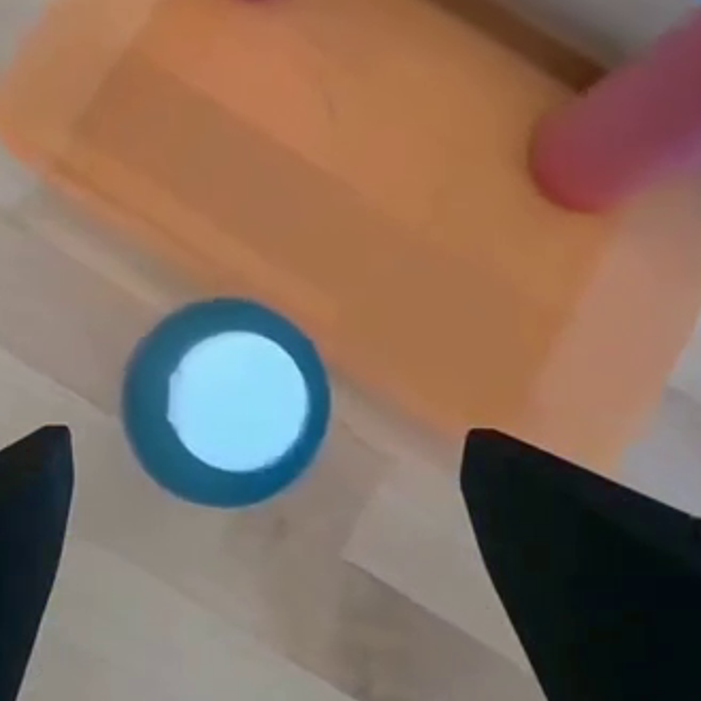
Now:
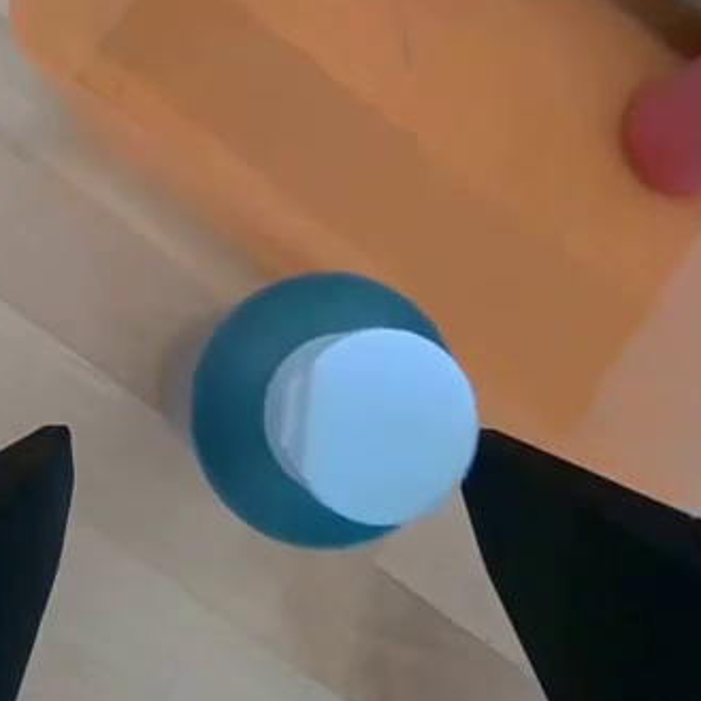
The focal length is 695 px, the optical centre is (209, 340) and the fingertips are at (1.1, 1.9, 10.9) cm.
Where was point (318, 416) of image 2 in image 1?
[189, 396]
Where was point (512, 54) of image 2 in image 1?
[425, 105]
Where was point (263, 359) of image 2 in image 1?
[168, 364]
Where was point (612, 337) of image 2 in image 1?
[541, 339]
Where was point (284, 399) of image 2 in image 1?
[167, 387]
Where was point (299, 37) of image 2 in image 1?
[242, 108]
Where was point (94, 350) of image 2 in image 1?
[81, 383]
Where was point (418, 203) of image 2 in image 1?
[356, 240]
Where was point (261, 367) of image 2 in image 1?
[165, 370]
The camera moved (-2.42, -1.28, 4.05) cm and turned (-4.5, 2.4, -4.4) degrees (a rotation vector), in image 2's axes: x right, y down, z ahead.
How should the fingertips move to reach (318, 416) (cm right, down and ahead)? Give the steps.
In image 1: (189, 396)
Lens distortion: small
Without the rotation = (189, 396) rotated by (4.5, -2.4, 4.4) degrees = (158, 339)
Disparity in x = 158 − 318 = -160 px
Pixels from centre = 158 − 209 = -51 px
Depth = (focal length × move right − pixels from centre × move ahead) / disparity = (695 × (-2.42) − (-51) × 4.05) / (-160) = (-1681.9 − (-206.55)) / (-160) = -1475.35 / (-160) = 9.2 cm
Right of the camera = (x − centre x) × depth / focal length = (318 − 209) × 9.2 / 695 = 1.4 cm
Down from the camera = (y − centre y) × depth / focal length = (416 − 340) × 9.2 / 695 = 1.0 cm
From the fingertips = (right, down, depth) − fingertips = (1.4, 1.0, 9.2) − (1.1, 1.9, 10.9) = (0.3, -0.9, -1.7) cm
Is that point where the fingertips would close? maybe
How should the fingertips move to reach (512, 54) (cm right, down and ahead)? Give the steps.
In image 1: (425, 105)
Lens distortion: small
Without the rotation = (425, 105) rotated by (4.5, -2.4, 4.4) degrees = (419, 63)
Disparity in x = 419 − 512 = -93 px
Pixels from centre = 419 − 209 = 210 px
Depth = (focal length × move right − pixels from centre × move ahead) / disparity = (695 × (-2.42) − 210 × 4.05) / (-93) = (-1681.9 − 850.5) / (-93) = -2532.4 / (-93) = 27.2 cm
Right of the camera ≈ 12.0 cm
Down from the camera ≈ -11.3 cm
From the fingertips = (right, down, depth) − fingertips = (12.0, -11.3, 27.2) − (1.1, 1.9, 10.9) = (10.9, -13.2, 16.3) cm
Is that point where the fingertips would close? no
